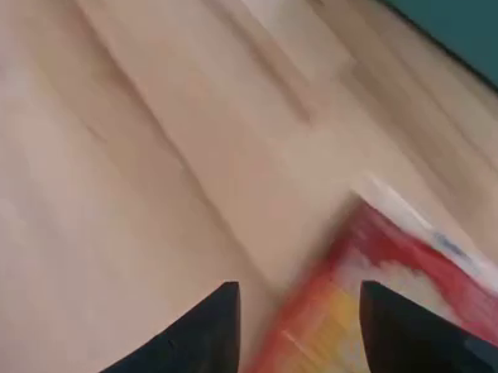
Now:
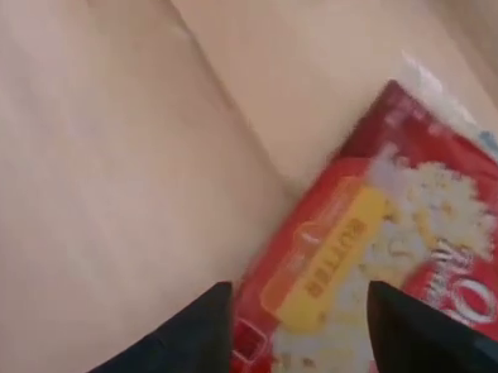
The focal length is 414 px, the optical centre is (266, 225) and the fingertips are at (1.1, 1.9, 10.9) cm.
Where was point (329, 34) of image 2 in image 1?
[302, 159]
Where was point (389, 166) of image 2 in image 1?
[358, 268]
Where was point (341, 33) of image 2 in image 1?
[312, 157]
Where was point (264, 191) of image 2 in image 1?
[250, 293]
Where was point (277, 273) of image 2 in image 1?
out of view
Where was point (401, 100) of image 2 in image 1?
[366, 213]
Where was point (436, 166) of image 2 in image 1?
[399, 266]
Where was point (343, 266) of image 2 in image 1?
[322, 363]
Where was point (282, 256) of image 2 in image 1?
[264, 358]
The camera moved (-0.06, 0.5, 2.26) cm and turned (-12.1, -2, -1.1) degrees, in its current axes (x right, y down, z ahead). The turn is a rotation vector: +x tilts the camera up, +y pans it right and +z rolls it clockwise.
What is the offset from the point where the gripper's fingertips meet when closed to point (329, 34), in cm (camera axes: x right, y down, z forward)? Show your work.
In image 1: (302, 159)
Lens distortion: small
With the camera's turn undone = (302, 159) rotated by (12.1, 2, 1.1) degrees = (321, 65)
Disparity in y = 65 − 34 = 31 px
Pixels from centre = 65 − 225 = -160 px
Depth = (focal length × move down − pixels from centre × move ahead) / disparity = (414 × 0.5 − (-160) × 2.26) / 31 = (207 − (-361.6)) / 31 = 568.6 / 31 = 18.3 cm
Right of the camera = (x − centre x) × depth / focal length = (329 − 266) × 18.3 / 414 = 2.8 cm
Down from the camera = (y − centre y) × depth / focal length = (34 − 225) × 18.3 / 414 = -8.4 cm
Offset = (right, down, depth) − fingertips = (2.8, -8.4, 18.3) − (1.1, 1.9, 10.9) = (1.7, -10.3, 7.4) cm
Between the fingers? no
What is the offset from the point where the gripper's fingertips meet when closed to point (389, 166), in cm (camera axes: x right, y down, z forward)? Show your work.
In image 1: (358, 268)
Lens distortion: small
With the camera's turn undone = (358, 268) rotated by (12.1, 2, 1.1) degrees = (373, 182)
Disparity in x = 373 − 389 = -16 px
Pixels from centre = 373 − 266 = 107 px
Depth = (focal length × move right − pixels from centre × move ahead) / disparity = (414 × (-0.06) − 107 × 2.26) / (-16) = (-24.84 − 241.82) / (-16) = -266.66 / (-16) = 16.7 cm
Right of the camera = (x − centre x) × depth / focal length = (389 − 266) × 16.7 / 414 = 5.0 cm
Down from the camera = (y − centre y) × depth / focal length = (166 − 225) × 16.7 / 414 = -2.4 cm
Offset = (right, down, depth) − fingertips = (5.0, -2.4, 16.7) − (1.1, 1.9, 10.9) = (3.9, -4.3, 5.8) cm
Between the fingers? no
